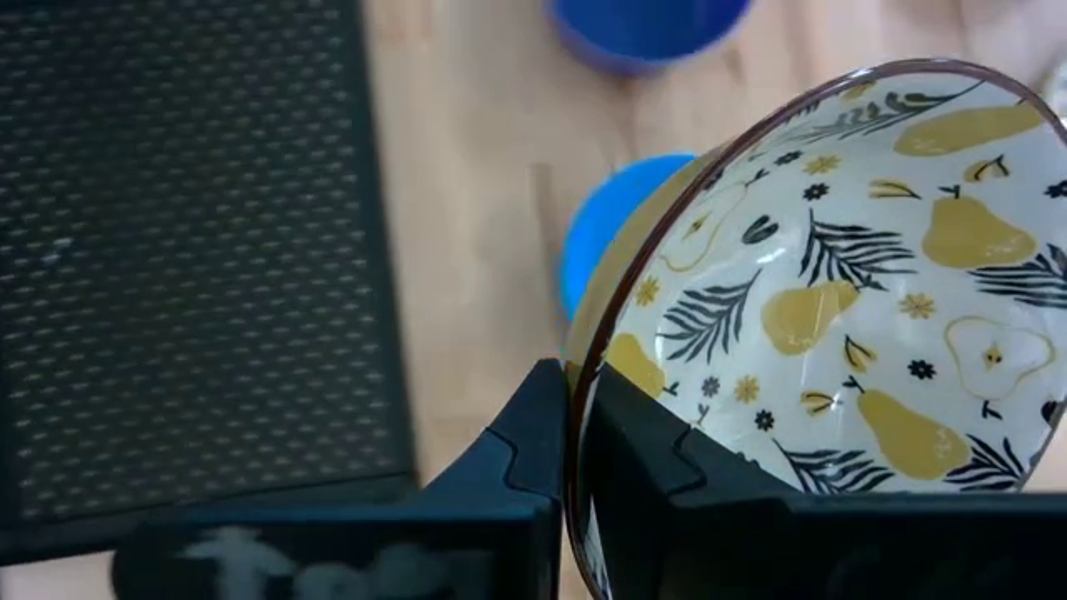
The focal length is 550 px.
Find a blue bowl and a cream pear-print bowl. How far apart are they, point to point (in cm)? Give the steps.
Blue bowl: pixel (627, 34), depth ≈ 31.5 cm
Cream pear-print bowl: pixel (836, 315), depth ≈ 13.6 cm
Gap across the image ≈ 16.0 cm
Depth gap = 31.5 − 13.6 = 17.9 cm
Distance = √(gap across the image² + depth gap²) = √(16.0² + 17.9²) = 24.0 cm
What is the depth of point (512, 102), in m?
0.312
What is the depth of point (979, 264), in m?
0.124
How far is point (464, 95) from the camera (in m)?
0.311
